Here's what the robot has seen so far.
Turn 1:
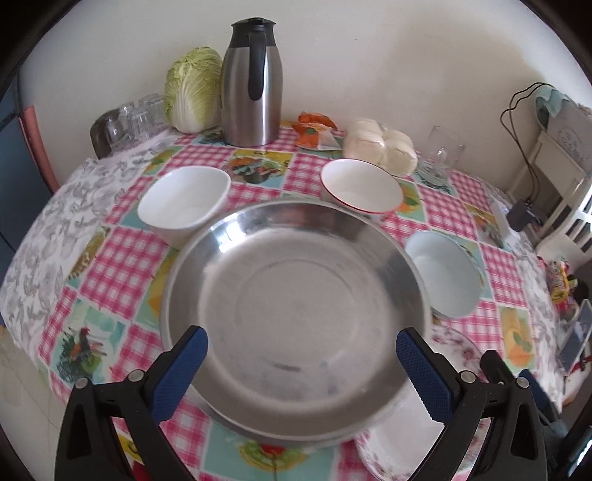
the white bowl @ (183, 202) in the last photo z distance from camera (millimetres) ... 287
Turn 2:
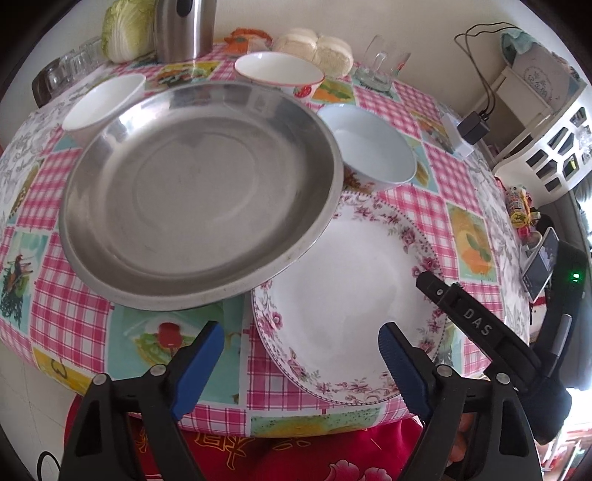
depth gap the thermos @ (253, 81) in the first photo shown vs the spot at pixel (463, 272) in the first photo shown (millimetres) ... 38
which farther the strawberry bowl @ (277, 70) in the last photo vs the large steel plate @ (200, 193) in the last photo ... strawberry bowl
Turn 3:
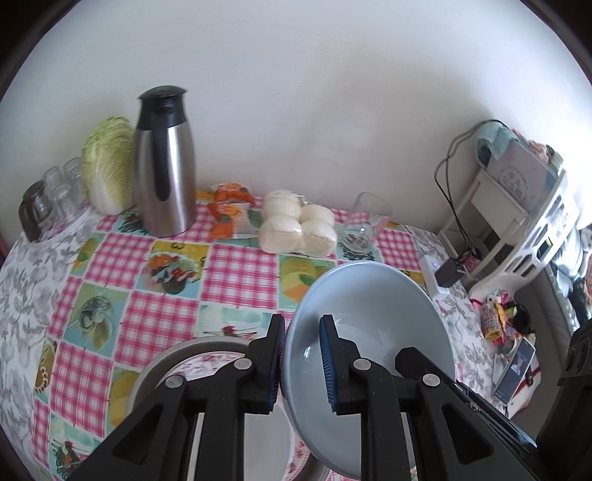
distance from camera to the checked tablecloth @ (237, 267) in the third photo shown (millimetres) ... 385
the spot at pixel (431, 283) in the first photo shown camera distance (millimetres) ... 239
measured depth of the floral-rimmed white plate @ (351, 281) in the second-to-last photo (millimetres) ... 194
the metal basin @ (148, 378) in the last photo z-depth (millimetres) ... 188
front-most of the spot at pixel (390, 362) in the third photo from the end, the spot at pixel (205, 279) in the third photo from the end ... spot at pixel (390, 362) in the third photo from the end
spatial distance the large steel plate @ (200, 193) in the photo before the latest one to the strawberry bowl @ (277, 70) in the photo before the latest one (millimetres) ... 228
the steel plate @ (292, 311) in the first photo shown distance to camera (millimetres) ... 205
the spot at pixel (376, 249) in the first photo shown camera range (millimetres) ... 226
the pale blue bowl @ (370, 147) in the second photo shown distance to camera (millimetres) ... 227
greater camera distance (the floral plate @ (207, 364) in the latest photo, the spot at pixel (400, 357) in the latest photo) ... floral plate @ (207, 364) in the latest photo
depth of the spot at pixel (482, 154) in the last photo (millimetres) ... 445
